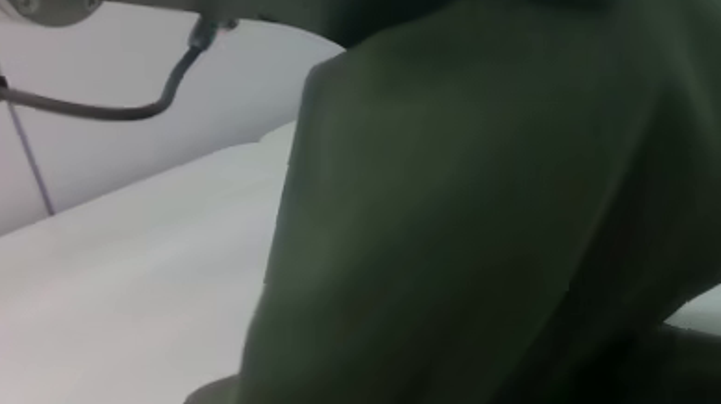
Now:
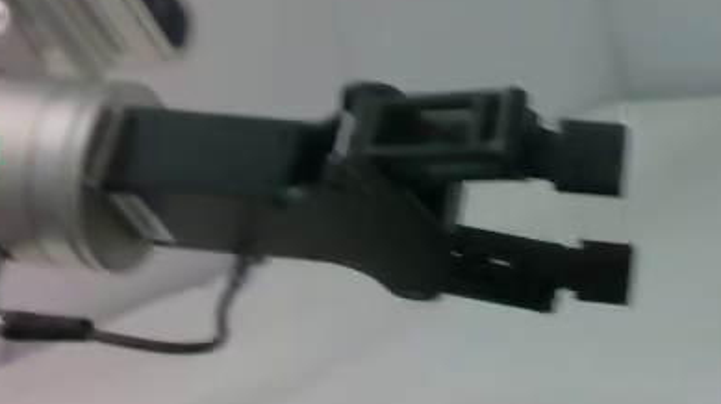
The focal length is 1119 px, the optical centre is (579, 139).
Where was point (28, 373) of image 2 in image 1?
[77, 228]
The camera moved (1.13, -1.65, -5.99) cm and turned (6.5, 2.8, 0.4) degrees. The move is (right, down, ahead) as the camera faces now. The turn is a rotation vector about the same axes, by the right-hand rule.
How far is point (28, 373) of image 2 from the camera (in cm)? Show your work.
Same point in image 1: (77, 228)
Lens distortion: small
Corrected for the turn = (77, 228) rotated by (-6.5, -2.8, -0.4) degrees = (2, 365)
Parallax in x = 2 - 28 = -26 px
Pixels from centre = 2 - 579 = -577 px
Depth = (focal length × move right - pixels from centre × move ahead) / parallax = (1119 × 1.13 - (-577) × (-5.99)) / (-26) = (1264.47 - 3456.23) / (-26) = -2191.76 / (-26) = 84.3 cm
